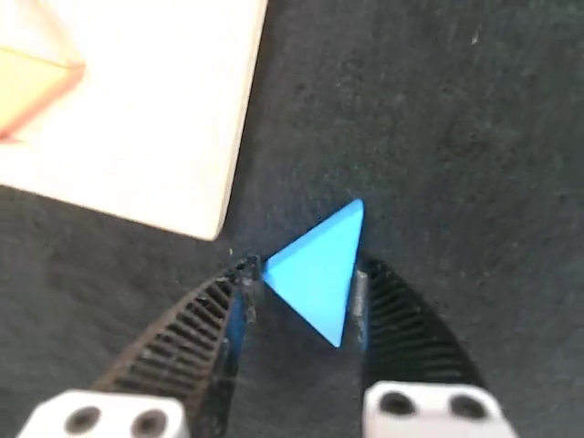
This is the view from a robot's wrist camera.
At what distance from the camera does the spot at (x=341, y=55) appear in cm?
9.8cm
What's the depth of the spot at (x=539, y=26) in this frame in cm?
9.0cm
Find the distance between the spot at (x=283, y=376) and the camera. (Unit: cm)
14.4cm
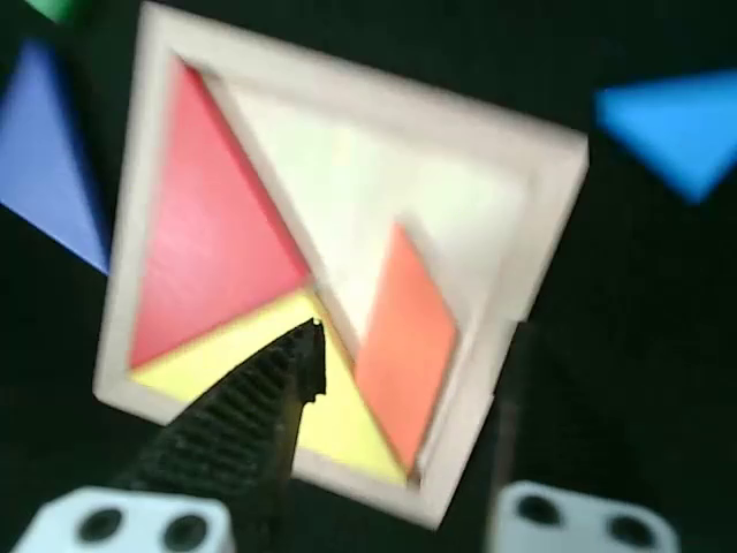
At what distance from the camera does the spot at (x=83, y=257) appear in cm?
16.3cm
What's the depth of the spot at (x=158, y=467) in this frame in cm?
8.5cm
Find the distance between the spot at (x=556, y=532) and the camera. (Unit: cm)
7.3cm
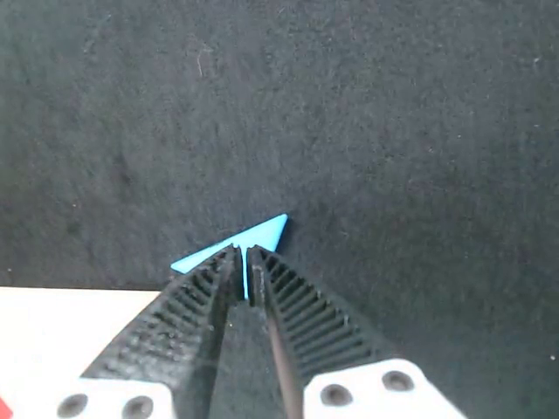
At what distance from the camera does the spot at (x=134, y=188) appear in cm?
16.2cm
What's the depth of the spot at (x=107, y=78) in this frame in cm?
16.5cm
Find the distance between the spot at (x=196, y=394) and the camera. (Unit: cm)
8.2cm
